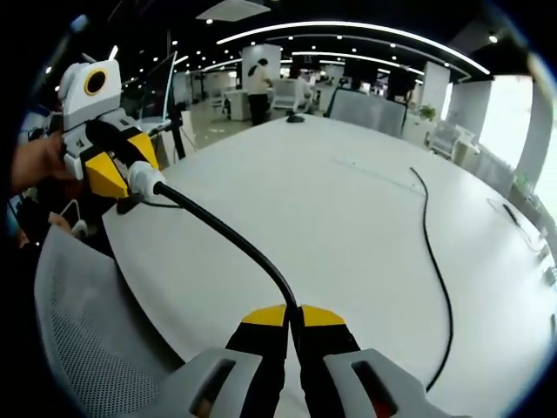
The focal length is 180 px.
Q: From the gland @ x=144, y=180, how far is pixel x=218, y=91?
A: roughly 5.88 meters
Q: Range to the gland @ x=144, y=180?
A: roughly 0.09 meters
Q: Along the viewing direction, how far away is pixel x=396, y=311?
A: roughly 0.20 meters
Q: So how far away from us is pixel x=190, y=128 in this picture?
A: roughly 1.66 meters
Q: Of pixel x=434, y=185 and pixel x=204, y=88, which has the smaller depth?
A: pixel x=434, y=185
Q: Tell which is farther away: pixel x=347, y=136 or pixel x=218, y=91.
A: pixel x=218, y=91
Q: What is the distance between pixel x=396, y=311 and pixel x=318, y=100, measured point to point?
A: roughly 5.41 meters
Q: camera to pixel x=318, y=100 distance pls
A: roughly 4.37 meters
